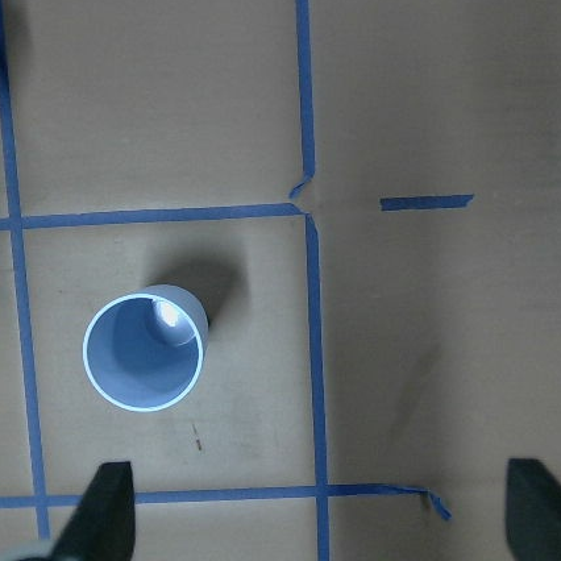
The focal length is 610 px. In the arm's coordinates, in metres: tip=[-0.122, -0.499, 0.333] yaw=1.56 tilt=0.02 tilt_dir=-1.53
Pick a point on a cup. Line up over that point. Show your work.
Cup: at (145, 340)
Going straight down, the gripper lands at: (300, 273)
Gap right in the image: about -0.126 m
Gap up in the image: about -0.052 m
Image right, in the arm's axes = (cos(yaw), sin(yaw)) = (cos(1.56), sin(1.56)) = (0.011, 1.000)
Image up, in the arm's axes = (-sin(yaw), cos(yaw)) = (-1.000, 0.011)
Move = gap right * image right + gap up * image up = -0.126 * (0.011, 1.000) + (-0.052) * (-1.000, 0.011) = (0.051, -0.127) m
Target = tip + move = (-0.122, -0.499) + (0.051, -0.127) = (-0.071, -0.626) m
Distance to move = sqrt(0.051^2 + (-0.127)^2) = 0.137 m
Lined up already (within 0.02 m)? 0.137 >= 0.02, so no
